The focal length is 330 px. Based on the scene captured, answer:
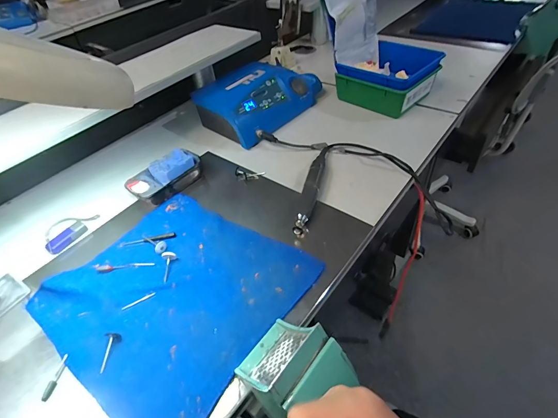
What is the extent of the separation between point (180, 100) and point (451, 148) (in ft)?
2.372

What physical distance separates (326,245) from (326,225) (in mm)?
34

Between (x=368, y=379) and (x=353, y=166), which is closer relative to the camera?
(x=353, y=166)

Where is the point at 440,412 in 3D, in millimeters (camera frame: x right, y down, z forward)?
(552, 692, 1112)

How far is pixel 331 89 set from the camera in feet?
2.615

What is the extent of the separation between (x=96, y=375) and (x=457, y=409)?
48.65 inches

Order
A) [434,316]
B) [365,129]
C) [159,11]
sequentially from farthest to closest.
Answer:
[159,11]
[434,316]
[365,129]

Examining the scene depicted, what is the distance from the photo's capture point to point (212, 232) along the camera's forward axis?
492mm

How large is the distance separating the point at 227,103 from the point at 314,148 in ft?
0.627

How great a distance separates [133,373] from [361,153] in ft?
1.596

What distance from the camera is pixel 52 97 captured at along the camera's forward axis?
0.219 m

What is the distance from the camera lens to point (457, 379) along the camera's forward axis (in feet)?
3.873

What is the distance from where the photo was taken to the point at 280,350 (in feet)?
1.120

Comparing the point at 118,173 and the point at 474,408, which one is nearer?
the point at 118,173

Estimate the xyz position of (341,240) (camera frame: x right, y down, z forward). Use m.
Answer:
(0.091, 0.045, 0.472)

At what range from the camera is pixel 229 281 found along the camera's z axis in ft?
1.415

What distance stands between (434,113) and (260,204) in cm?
43.5

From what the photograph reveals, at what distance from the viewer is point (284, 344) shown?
348 millimetres

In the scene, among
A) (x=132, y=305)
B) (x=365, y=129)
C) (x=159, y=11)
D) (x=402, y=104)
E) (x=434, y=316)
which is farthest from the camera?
(x=159, y=11)

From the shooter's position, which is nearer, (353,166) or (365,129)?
(353,166)

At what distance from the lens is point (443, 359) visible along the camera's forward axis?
1.203m

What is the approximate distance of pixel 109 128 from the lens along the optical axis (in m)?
0.720

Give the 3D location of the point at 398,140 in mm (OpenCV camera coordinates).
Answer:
(258, -147, 700)
